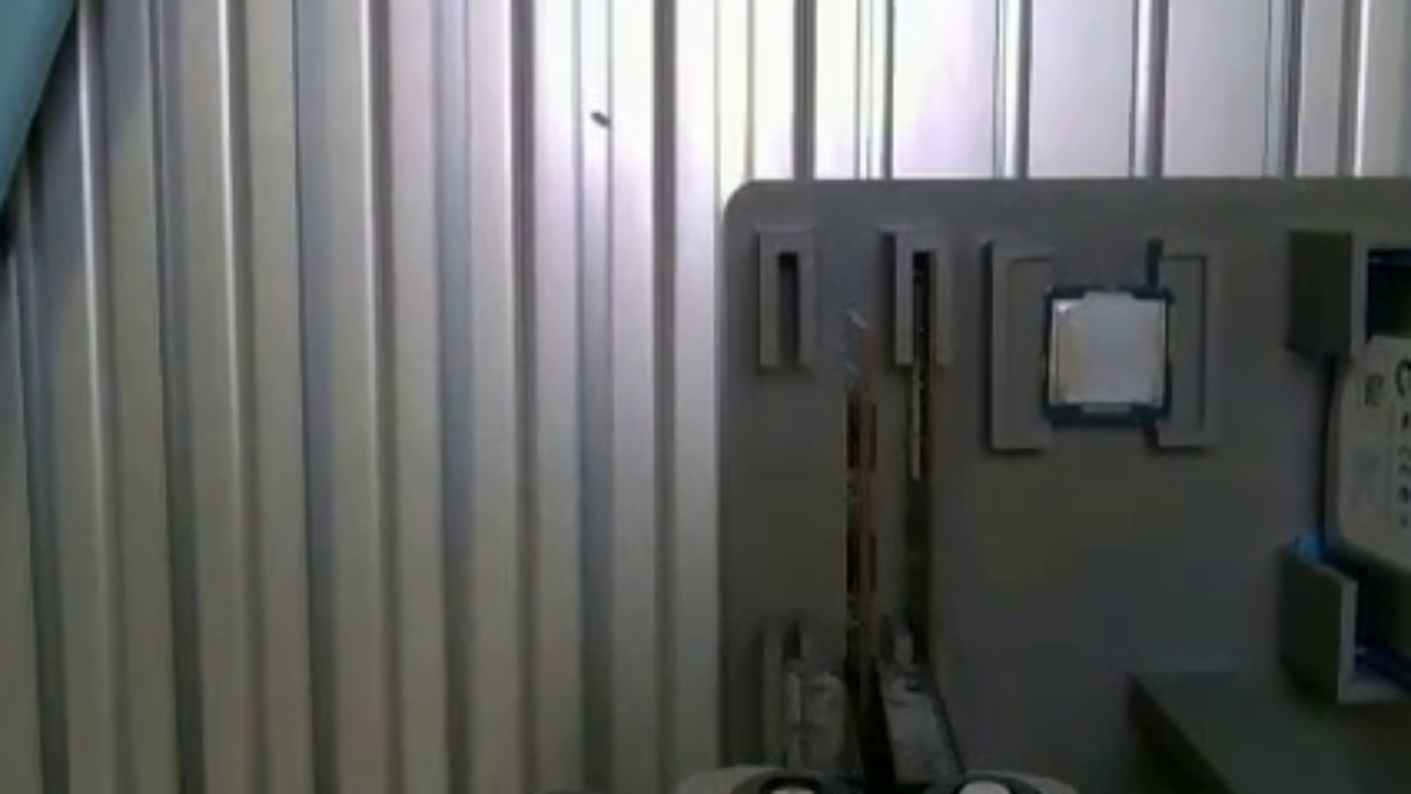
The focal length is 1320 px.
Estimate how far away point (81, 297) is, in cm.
36.9
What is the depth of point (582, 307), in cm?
37.5
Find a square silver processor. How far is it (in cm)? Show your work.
Pixel: (1103, 333)
Edge pixels: (1107, 290), (1107, 416)
Apparent span = 416 - 290 = 126 px
Real span ≈ 3.5 cm
Depth = focal length × real span / apparent span = 1320 × 3.5 / 126 = 36.7 cm
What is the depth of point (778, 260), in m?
0.355
